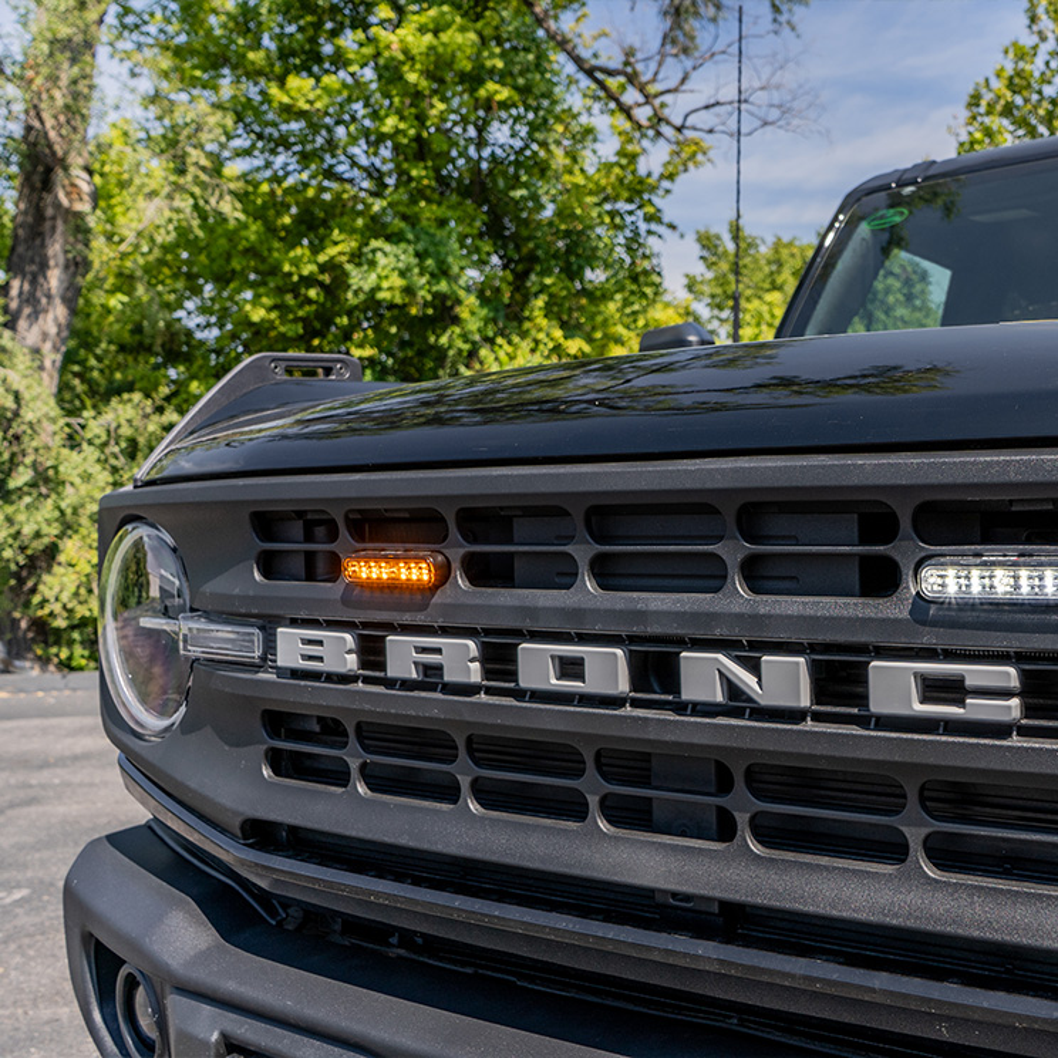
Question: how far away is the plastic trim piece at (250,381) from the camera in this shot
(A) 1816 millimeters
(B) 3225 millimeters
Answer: A

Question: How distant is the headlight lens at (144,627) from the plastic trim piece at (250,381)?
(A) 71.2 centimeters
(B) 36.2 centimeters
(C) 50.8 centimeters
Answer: B

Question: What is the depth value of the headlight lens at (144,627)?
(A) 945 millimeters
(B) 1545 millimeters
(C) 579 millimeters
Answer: B

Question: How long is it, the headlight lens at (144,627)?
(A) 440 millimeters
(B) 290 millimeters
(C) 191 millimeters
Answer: C

